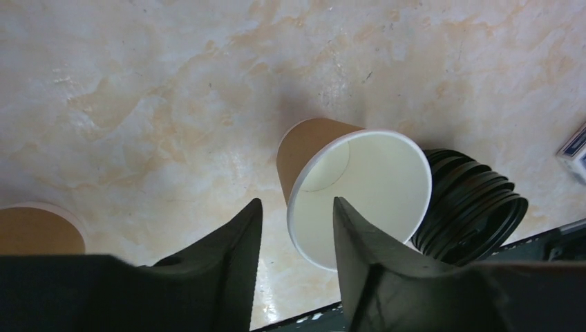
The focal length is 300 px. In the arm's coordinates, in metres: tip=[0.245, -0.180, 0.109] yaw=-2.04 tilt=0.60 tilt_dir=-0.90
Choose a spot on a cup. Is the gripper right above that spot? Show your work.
Cup: at (345, 160)
Where the gripper would land: (295, 200)
Gap right in the image ≈ 0.069 m
Gap up in the image ≈ -0.012 m (measured parallel to the ground, though from here the point appears above the landing spot)
Image right, in the arm's axes = (cos(yaw), sin(yaw)) = (cos(-2.04), sin(-2.04)) = (-0.452, -0.892)
Image up, in the arm's axes = (-sin(yaw), cos(yaw)) = (0.892, -0.452)
Move = gap right · image right + gap up · image up = 0.069 · (-0.452, -0.892) + (-0.012) · (0.892, -0.452) = (-0.042, -0.056) m
Target = tip + move = (0.245, -0.180) + (-0.042, -0.056) = (0.203, -0.236) m
Distance to move = √((-0.042)² + (-0.056)²) = 0.070 m
Lined up (within 0.02 m)? 0.070 ≥ 0.02, so no
